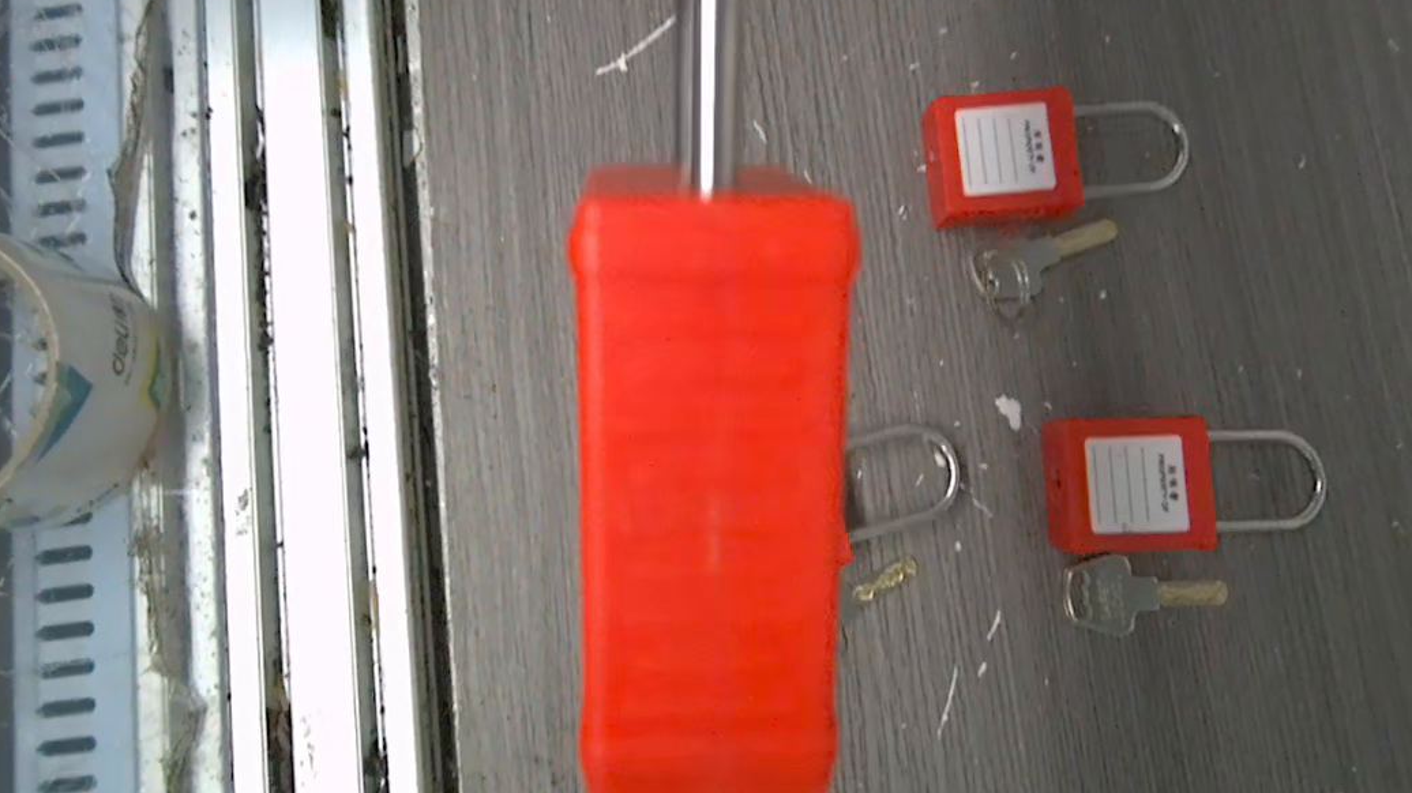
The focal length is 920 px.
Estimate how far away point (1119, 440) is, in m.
0.285
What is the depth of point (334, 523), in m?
0.303
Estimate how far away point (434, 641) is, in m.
0.313
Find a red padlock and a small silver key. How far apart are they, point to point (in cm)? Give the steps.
Red padlock: at (1126, 465), depth ≈ 28.4 cm
Small silver key: at (1116, 596), depth ≈ 29.6 cm
Difference in the image plane ≈ 4.2 cm
Depth difference = 29.6 − 28.4 = 1.2 cm
Straight-line distance = √(difference in the image plane² + depth difference²) = √(4.2² + 1.2²) = 4.4 cm
